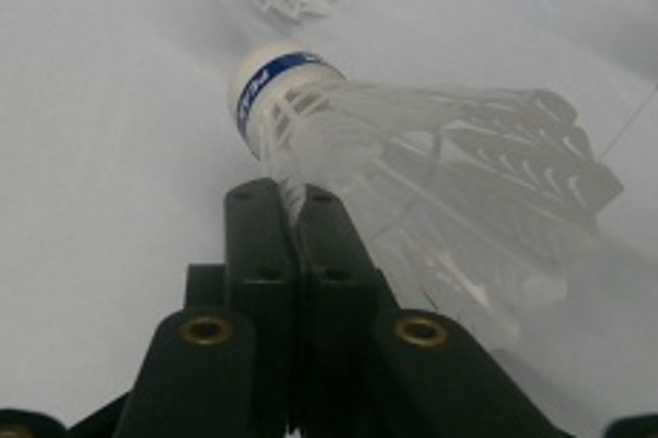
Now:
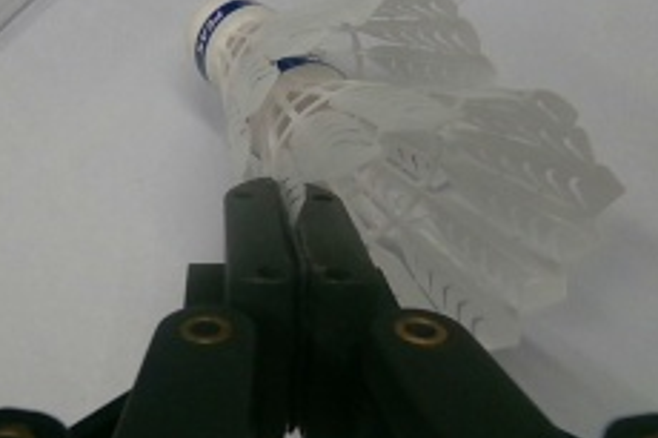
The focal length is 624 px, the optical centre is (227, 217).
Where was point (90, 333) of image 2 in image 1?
[84, 103]
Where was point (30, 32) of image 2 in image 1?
out of view
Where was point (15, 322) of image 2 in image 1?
[20, 103]
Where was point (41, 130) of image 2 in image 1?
out of view
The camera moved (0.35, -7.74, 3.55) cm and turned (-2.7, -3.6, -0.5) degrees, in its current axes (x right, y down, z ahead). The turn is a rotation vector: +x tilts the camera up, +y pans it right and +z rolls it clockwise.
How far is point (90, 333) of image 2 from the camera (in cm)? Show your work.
Same point in image 1: (84, 103)
Lens distortion: small
With the camera's turn undone = (84, 103) rotated by (2.7, 3.6, 0.5) degrees = (125, 73)
Shift in y = 73 − 333 = -260 px
Pixels from centre = 73 − 217 = -144 px
Depth = (focal length × move down − pixels from centre × move ahead) ÷ shift = (624 × (-7.74) − (-144) × 3.55) ÷ (-260) = (-4829.76 − (-511.2)) ÷ (-260) = -4318.56 ÷ (-260) = 16.6 cm
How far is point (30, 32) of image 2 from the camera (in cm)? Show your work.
Same point in image 1: out of view, so can't triangulate
Depth by eye ≈ 22.0 cm
